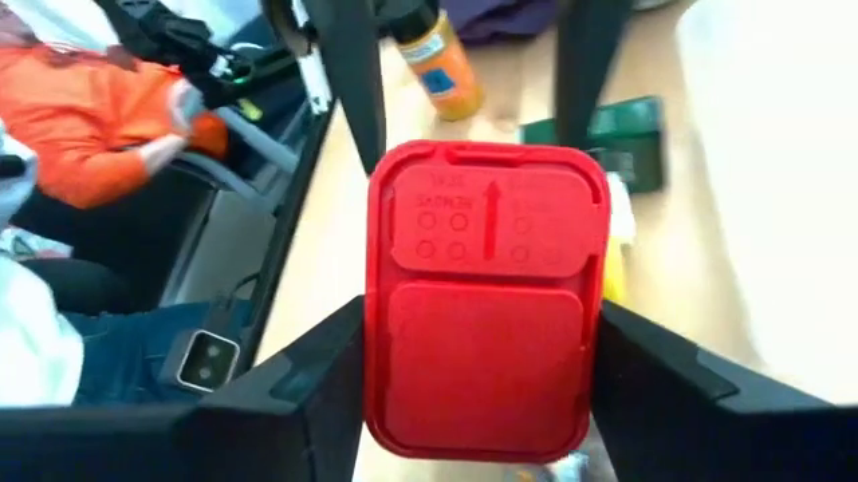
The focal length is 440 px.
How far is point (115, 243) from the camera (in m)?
1.709
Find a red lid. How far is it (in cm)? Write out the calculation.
Location: (485, 297)
Opposite edges: (364, 296), (599, 307)
Apparent size = √((599 - 364)² + (307 - 296)²) = 235 px
Actual size ≈ 4.7 cm
Distance = focal length · actual size / apparent size = 440 · 4.7 / 235 = 8.8 cm
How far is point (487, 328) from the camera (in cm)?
8.6
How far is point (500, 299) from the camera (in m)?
0.085
